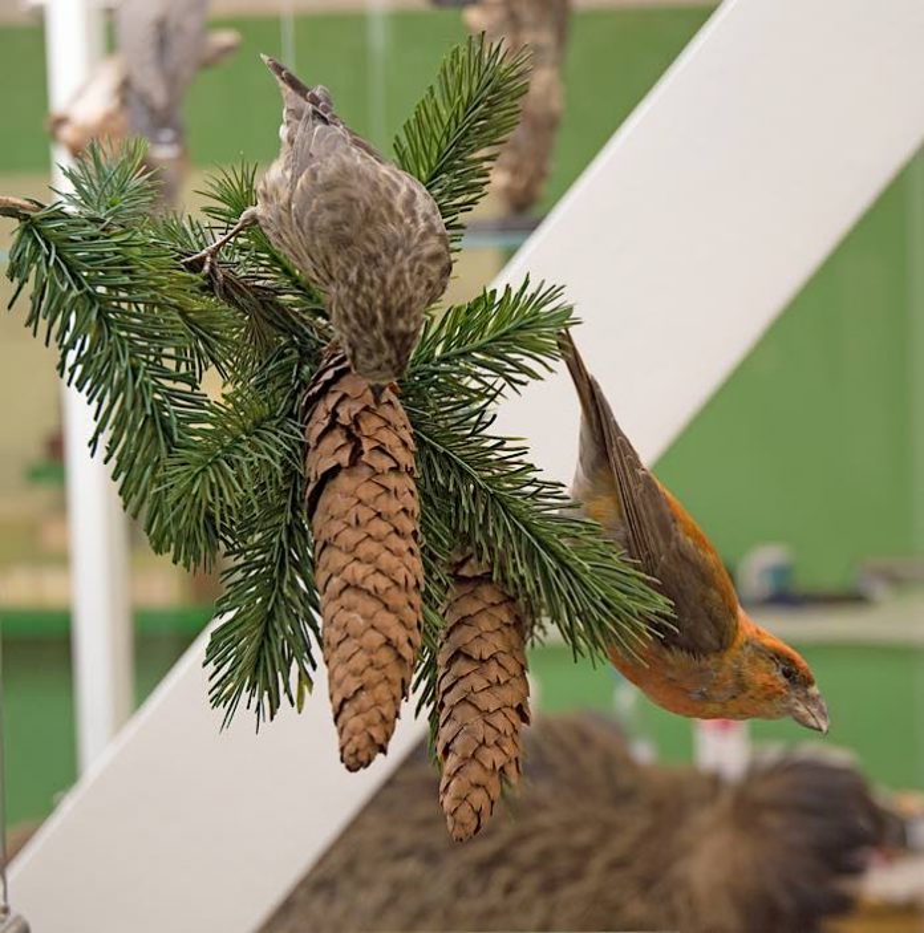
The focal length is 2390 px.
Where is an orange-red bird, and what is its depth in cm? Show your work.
Position in the image: (692, 581)
Endpoints: (560, 339), (760, 717)
Size in pixels = sqrt((760 - 560)^2 + (717 - 339)^2) = 428 px
Real size: about 14.8 cm
Distance = focal length * real size / size in pixels = 2390 * 14.8 / 428 = 82.6 cm
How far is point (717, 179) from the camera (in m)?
1.21
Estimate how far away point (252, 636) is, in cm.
72.5
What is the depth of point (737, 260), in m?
1.21
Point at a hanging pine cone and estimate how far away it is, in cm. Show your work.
Position in the image: (365, 552)
Endpoints: (337, 353), (373, 755)
Size in pixels = sqrt((373 - 337)^2 + (755 - 353)^2) = 404 px
Real size: about 11.9 cm
Distance = focal length * real size / size in pixels = 2390 * 11.9 / 404 = 70.4 cm
